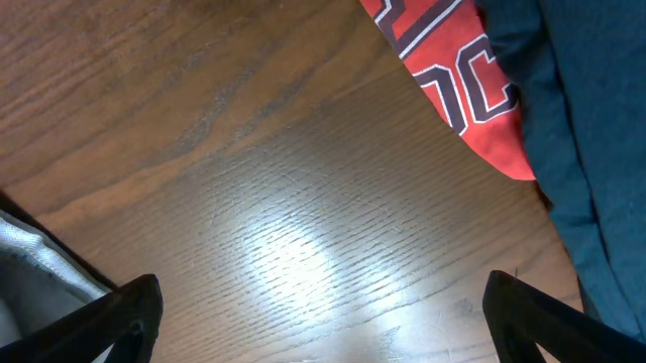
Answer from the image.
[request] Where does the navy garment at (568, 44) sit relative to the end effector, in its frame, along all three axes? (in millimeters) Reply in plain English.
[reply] It needs 119 millimeters right, 66 millimeters up and 98 millimeters forward.
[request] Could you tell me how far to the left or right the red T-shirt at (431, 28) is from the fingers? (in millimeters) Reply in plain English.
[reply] For the red T-shirt at (431, 28): 60 millimeters right.
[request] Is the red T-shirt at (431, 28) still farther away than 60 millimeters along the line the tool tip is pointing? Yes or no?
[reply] Yes
